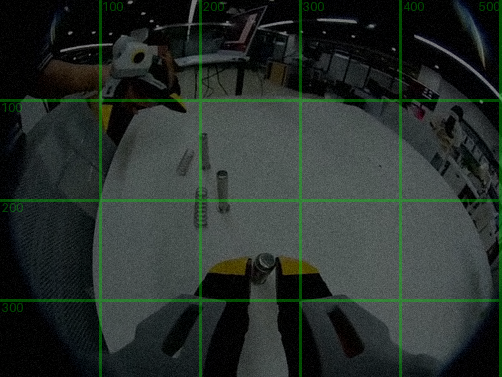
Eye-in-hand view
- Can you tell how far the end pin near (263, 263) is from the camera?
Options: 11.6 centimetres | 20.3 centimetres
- 11.6 centimetres
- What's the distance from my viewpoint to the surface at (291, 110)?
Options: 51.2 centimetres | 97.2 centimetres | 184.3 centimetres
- 51.2 centimetres
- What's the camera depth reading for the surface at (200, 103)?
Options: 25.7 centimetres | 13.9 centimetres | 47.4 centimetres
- 47.4 centimetres
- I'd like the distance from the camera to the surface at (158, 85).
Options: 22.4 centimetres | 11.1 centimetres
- 22.4 centimetres
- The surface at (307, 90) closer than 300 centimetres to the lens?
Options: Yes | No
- No
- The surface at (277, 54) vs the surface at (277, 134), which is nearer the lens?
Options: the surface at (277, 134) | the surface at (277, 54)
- the surface at (277, 134)
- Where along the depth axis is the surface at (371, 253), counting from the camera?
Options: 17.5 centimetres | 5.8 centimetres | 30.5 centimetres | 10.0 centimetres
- 17.5 centimetres
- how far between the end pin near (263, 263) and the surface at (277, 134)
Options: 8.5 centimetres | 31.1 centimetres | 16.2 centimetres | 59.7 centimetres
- 31.1 centimetres
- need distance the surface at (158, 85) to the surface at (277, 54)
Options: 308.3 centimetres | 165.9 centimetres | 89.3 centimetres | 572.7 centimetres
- 572.7 centimetres
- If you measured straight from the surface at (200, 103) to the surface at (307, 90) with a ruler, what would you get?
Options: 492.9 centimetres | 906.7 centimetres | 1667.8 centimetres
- 492.9 centimetres
